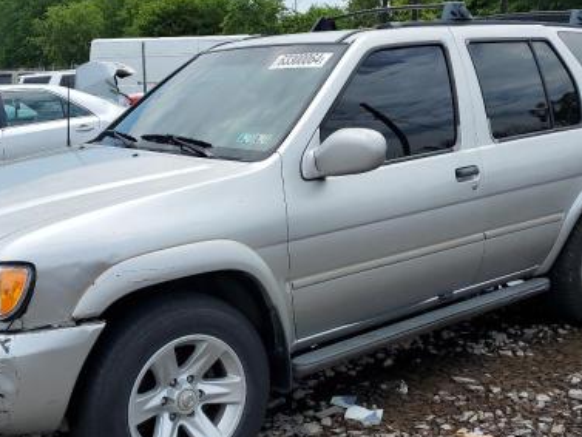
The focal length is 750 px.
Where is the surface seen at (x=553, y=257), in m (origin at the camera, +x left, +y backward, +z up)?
(-1.55, -4.46, -0.23)

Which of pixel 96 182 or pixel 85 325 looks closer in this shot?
pixel 85 325

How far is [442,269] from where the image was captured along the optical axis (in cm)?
376

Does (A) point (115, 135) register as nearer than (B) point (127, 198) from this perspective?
No

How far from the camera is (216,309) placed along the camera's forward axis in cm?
288

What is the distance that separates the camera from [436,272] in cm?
374

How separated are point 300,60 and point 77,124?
5.62 meters

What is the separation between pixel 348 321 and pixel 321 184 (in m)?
0.68

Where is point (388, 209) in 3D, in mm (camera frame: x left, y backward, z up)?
(-444, -3443, 41)

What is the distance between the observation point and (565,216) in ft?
14.4

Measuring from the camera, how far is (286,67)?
3.64m

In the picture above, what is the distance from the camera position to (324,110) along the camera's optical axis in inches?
130

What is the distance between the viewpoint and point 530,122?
4.24 meters

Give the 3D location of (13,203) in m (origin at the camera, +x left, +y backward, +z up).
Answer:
(1.08, -2.87, 0.06)

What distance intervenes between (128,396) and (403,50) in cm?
216

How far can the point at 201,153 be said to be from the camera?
3.35m

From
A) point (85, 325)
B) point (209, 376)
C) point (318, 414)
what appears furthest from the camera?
point (318, 414)

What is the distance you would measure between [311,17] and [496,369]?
126ft

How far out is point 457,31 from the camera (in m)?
4.04

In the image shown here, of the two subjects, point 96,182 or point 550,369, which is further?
point 550,369

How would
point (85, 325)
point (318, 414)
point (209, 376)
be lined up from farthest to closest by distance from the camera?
point (318, 414)
point (209, 376)
point (85, 325)

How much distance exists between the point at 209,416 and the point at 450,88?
2042mm

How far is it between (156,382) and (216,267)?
0.50 m
